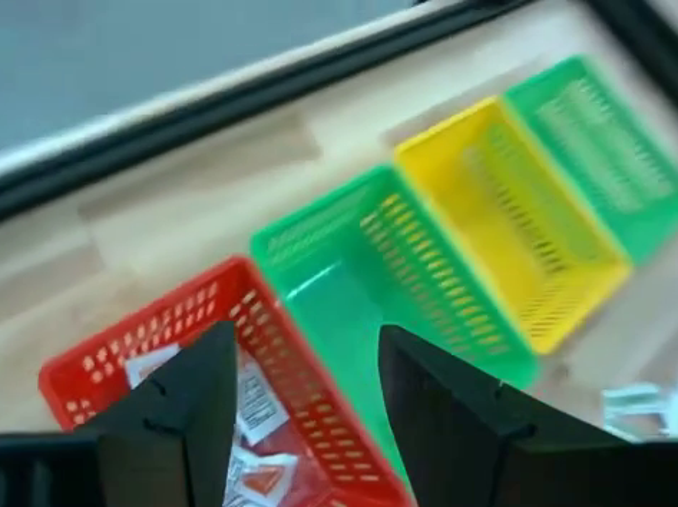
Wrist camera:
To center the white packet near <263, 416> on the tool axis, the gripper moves 1 inch left and 5 inches down.
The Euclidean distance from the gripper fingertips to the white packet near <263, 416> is 7 inches.
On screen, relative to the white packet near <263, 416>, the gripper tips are higher.
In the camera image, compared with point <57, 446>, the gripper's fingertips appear higher.
